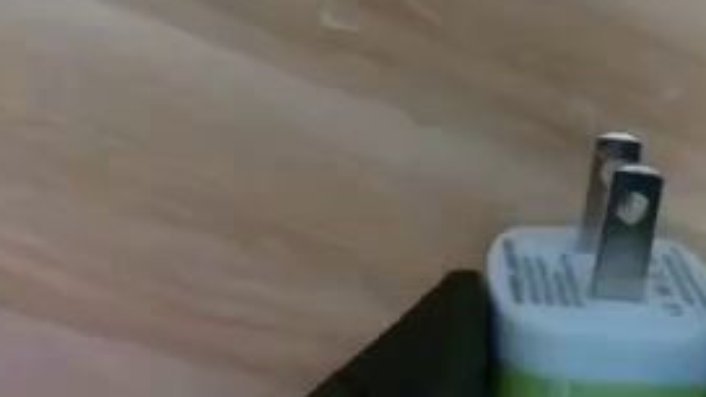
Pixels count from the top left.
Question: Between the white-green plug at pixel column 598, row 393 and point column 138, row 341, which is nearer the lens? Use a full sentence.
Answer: Of point column 138, row 341 and the white-green plug at pixel column 598, row 393, the camera is closer to the white-green plug at pixel column 598, row 393.

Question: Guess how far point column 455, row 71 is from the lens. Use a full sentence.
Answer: Point column 455, row 71 lies at roughly 110 millimetres from the camera.

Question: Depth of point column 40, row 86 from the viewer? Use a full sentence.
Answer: Point column 40, row 86 has a depth from the camera of 112 millimetres.

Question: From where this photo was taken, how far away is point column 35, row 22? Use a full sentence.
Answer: The z-distance from the camera to point column 35, row 22 is 109 millimetres.

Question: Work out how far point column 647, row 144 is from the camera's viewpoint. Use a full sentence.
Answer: The camera is separated from point column 647, row 144 by 113 millimetres.

